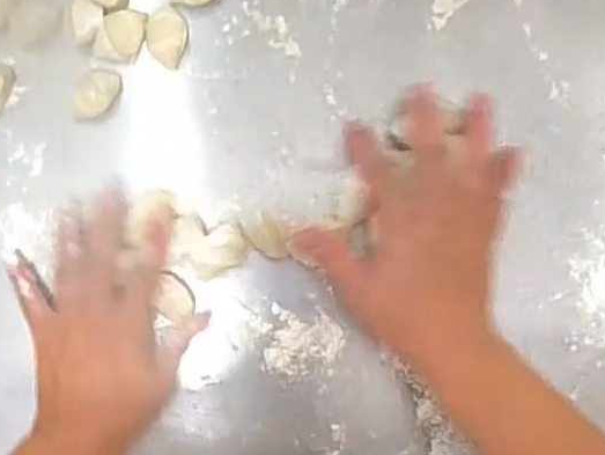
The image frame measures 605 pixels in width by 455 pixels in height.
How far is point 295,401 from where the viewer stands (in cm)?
45.6

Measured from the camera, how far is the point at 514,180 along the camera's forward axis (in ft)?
1.563

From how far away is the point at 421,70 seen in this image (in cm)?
47.7

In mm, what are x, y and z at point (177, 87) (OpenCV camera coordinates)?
(-86, -91, 468)

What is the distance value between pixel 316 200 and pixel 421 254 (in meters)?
0.083

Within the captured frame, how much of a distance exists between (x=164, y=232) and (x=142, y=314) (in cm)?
5.6

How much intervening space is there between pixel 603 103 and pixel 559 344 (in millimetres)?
155

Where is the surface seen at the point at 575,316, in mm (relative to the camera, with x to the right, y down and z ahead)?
(174, 62, 471)

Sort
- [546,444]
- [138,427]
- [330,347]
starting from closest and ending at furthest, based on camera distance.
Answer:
1. [546,444]
2. [138,427]
3. [330,347]

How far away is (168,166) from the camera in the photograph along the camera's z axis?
0.464 m

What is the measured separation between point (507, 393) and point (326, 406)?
125 millimetres

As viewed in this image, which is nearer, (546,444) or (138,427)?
(546,444)

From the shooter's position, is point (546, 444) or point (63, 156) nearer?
point (546, 444)

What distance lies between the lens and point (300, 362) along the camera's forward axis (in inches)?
18.07

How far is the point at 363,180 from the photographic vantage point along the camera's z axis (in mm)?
453

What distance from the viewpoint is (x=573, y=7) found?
489 mm

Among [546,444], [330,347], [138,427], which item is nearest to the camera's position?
[546,444]

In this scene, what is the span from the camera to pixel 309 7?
0.481 meters

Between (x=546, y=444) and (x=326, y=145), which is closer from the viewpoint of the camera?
(x=546, y=444)

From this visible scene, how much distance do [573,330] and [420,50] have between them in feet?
0.678

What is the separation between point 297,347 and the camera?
45.9cm

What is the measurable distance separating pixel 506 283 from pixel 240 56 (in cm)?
23.2

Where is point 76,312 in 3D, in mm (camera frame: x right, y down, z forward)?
(-143, 53, 414)
